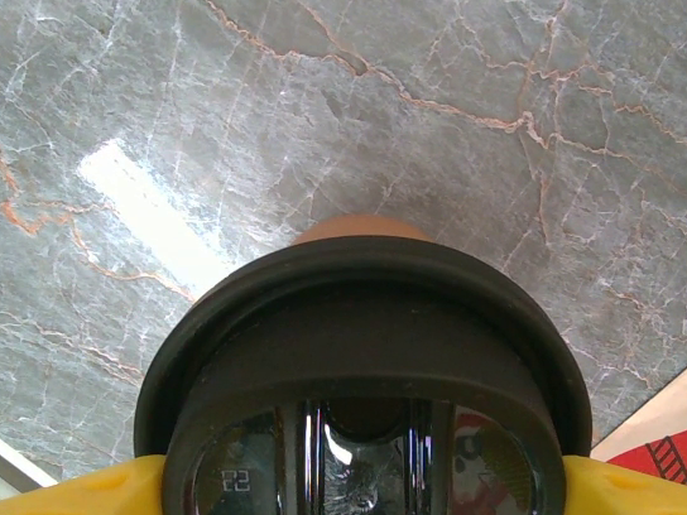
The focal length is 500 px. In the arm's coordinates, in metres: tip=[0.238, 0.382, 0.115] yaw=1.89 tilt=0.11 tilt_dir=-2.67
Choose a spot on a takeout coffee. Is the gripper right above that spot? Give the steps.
Takeout coffee: at (361, 413)
Spot straight below the gripper: (367, 479)
Offset right in the picture ≈ 0.000 m
Offset up in the picture ≈ 0.018 m
Picture right, in the arm's axes = (cos(yaw), sin(yaw)) = (cos(1.89), sin(1.89)) = (-0.314, 0.949)
Picture up, in the arm's axes = (-sin(yaw), cos(yaw)) = (-0.949, -0.314)
Move = offset right * picture right + offset up * picture up = 0.000 * (-0.314, 0.949) + 0.018 * (-0.949, -0.314) = (-0.017, -0.006) m
New position = tip + move = (0.238, 0.382) + (-0.017, -0.006) = (0.221, 0.376) m
Distance to move = sqrt((-0.017)^2 + (-0.006)^2) = 0.018 m
Lined up (within 0.02 m)? 0.018 < 0.02, so yes
